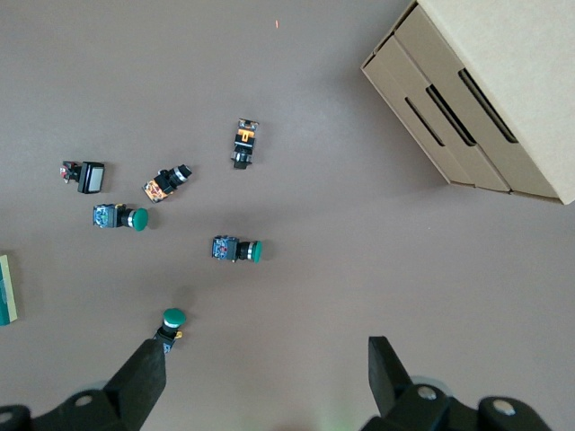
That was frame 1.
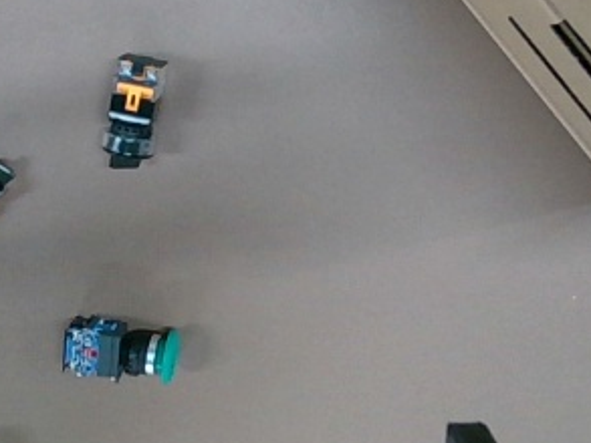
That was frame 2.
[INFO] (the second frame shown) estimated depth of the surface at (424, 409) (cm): 60
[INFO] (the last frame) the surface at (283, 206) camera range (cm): 56
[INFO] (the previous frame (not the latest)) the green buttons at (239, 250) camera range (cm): 58
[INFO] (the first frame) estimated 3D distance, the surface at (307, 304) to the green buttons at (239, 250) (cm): 16
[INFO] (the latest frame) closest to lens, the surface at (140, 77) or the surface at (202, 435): surface at (140, 77)
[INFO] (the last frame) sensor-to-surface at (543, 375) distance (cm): 60
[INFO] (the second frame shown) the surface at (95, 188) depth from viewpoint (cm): 55
